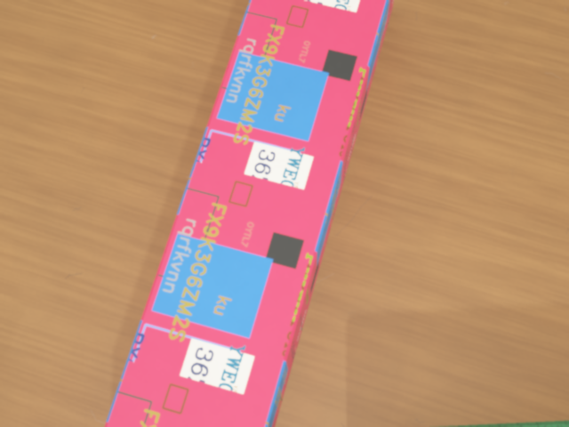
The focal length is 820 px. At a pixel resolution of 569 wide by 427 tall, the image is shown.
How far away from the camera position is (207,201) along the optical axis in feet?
0.824

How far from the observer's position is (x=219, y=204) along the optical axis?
0.823 feet

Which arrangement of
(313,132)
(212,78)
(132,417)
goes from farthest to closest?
1. (212,78)
2. (313,132)
3. (132,417)

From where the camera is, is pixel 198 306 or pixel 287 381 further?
pixel 287 381

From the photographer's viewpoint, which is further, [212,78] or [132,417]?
[212,78]

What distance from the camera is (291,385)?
268mm

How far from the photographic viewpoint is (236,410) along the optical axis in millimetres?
232

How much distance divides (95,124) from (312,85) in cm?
8.7

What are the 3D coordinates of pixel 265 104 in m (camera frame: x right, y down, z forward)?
(-0.006, -0.035, 0.260)

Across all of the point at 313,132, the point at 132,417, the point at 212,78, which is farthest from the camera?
the point at 212,78

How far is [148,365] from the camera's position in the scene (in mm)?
236

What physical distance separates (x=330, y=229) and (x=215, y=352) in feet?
0.220

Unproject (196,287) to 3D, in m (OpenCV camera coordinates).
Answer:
(-0.026, 0.022, 0.243)

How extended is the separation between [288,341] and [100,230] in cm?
8.7

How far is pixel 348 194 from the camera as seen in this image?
0.288 meters

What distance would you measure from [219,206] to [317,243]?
1.27 inches

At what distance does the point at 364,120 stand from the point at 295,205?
0.061 metres

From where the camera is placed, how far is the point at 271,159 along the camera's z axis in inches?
10.02

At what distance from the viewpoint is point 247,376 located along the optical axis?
23.5cm

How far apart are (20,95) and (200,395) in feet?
0.458

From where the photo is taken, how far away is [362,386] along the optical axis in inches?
10.52

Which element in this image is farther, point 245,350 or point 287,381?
point 287,381

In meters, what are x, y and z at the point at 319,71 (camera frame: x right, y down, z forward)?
(0.011, -0.046, 0.263)
